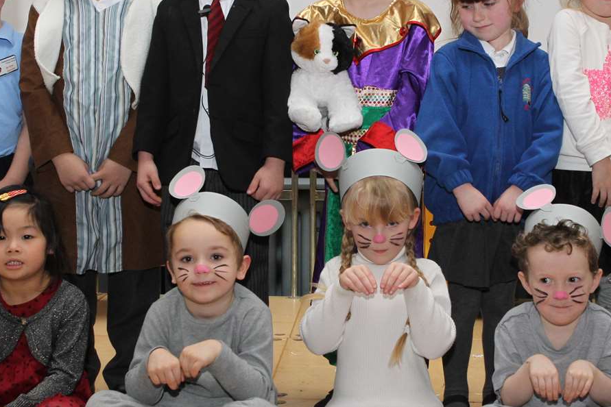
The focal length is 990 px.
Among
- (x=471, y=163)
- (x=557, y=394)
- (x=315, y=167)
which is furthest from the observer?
(x=315, y=167)

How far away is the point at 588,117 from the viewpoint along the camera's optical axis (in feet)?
8.62

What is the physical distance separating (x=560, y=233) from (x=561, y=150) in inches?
21.1

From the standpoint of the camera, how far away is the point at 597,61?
271 cm

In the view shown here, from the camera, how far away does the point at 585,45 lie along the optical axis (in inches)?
107

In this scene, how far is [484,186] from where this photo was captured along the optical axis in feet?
8.78

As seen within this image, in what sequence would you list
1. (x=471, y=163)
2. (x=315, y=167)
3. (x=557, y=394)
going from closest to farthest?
1. (x=557, y=394)
2. (x=471, y=163)
3. (x=315, y=167)

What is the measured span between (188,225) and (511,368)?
0.83 metres

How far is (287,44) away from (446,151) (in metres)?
0.56

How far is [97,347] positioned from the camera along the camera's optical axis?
3640 millimetres

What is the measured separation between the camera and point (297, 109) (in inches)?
109

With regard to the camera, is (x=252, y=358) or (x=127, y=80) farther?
(x=127, y=80)

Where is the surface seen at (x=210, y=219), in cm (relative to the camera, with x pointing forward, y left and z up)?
(238, 22, -4)

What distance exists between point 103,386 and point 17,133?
0.79 meters

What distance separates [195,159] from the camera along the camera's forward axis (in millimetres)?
2828

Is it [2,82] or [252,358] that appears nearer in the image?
[252,358]

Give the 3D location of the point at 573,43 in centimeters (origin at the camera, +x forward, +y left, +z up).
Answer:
(269, -74, 44)

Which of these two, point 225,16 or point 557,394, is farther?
point 225,16

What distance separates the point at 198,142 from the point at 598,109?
1.12 m

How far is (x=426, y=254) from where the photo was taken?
3058 millimetres

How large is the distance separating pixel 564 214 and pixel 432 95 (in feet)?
1.71

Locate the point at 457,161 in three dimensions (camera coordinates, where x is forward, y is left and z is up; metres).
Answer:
(2.61, -0.40, 0.11)

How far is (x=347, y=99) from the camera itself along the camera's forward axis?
2811 mm
